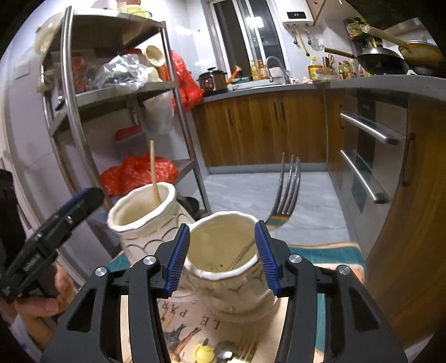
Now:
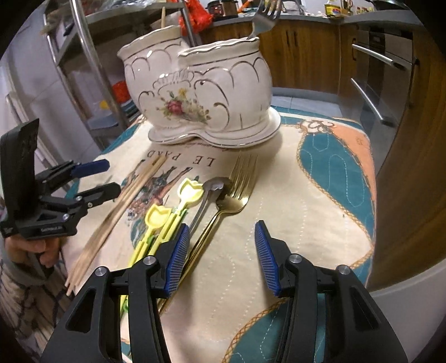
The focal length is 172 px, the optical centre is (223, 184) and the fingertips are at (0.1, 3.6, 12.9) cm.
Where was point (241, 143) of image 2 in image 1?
[244, 321]
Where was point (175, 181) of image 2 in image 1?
[187, 340]
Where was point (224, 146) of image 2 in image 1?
[229, 319]
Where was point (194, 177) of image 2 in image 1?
[204, 339]
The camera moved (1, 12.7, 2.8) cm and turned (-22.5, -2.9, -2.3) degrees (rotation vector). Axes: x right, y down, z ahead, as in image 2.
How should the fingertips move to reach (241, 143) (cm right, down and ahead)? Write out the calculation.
In image 1: (244, 321)
Lens distortion: too large to triangulate
Depth by eye ≈ 16.5 cm
Right of the camera = (x - centre x) · depth / focal length = (241 - 223) · 16.5 / 172 = 1.7 cm
Down from the camera = (y - centre y) · depth / focal length = (143 - 184) · 16.5 / 172 = -3.9 cm
From the fingertips = (right, down, depth) - fingertips = (1.7, -3.9, 16.5) - (0.1, 3.6, 12.9) = (1.6, -7.5, 3.6) cm
Between the fingers? no
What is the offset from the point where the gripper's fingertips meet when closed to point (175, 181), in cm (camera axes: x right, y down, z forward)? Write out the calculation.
In image 1: (187, 340)
Lens distortion: too large to triangulate
Depth by eye ≈ 18.3 cm
Right of the camera ≈ -5.3 cm
Down from the camera ≈ -0.3 cm
From the fingertips = (right, down, depth) - fingertips = (-5.3, -0.3, 18.3) - (0.1, 3.6, 12.9) = (-5.4, -3.9, 5.4) cm
Between the fingers? no
